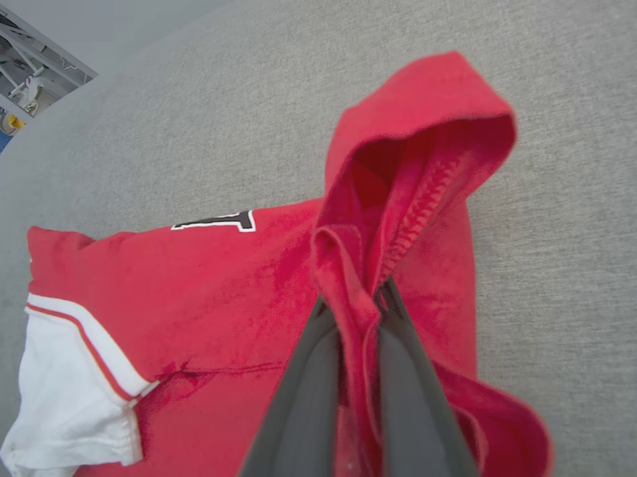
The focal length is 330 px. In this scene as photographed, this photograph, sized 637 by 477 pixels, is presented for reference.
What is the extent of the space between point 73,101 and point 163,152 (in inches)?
10.40

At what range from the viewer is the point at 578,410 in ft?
0.356

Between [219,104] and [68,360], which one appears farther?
[219,104]

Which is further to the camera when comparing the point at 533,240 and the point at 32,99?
the point at 32,99

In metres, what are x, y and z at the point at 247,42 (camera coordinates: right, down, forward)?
(-0.056, -0.157, 0.262)

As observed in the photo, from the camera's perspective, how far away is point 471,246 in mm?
134

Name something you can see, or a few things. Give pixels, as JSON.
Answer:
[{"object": "garment", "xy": [399, 198]}]

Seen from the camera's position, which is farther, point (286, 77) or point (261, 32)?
point (261, 32)

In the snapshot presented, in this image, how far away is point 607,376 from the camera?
107 mm

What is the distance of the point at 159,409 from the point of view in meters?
0.189

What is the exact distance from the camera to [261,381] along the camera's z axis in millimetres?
166

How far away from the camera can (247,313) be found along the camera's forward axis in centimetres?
17.4

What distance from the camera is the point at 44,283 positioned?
0.818 feet

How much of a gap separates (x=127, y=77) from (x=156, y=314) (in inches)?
11.62

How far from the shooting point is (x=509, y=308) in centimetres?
12.6

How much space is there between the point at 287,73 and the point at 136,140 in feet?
0.504

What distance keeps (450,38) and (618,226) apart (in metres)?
0.129

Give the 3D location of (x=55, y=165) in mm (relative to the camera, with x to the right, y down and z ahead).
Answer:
(-281, -78, 363)
